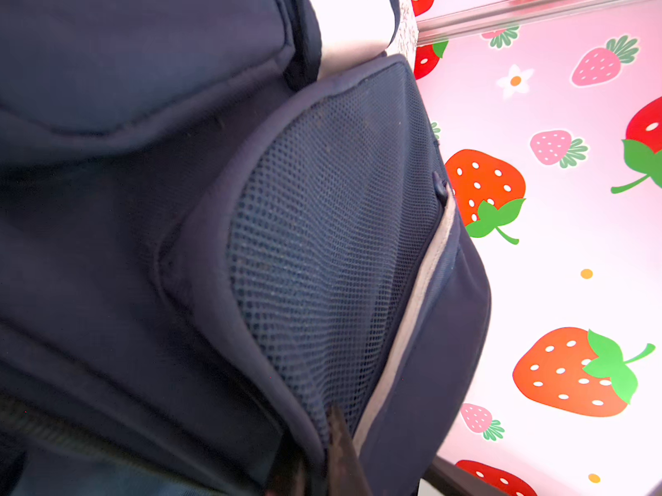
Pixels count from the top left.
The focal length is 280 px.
Operator: What's the depth to the spot at x=364, y=361, in centimetres? Answer in JSON.
Robot: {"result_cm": 10.5}
Operator: Is it the case that the spot at x=519, y=315 is closer to the camera than the spot at x=354, y=103? Answer in JSON.
Robot: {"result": false}
Operator: How far off is the spot at x=588, y=130 from whoever took this picture, in centimetres? Answer in JSON.
Robot: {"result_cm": 57.3}
Operator: Estimate the camera's range to the spot at x=294, y=433. Use centimetres. Answer in JSON.
Robot: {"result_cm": 6.5}
Operator: From where this photo was taken, how far away is the spot at x=349, y=456, in centimetres? Answer in JSON.
Robot: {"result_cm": 6.8}
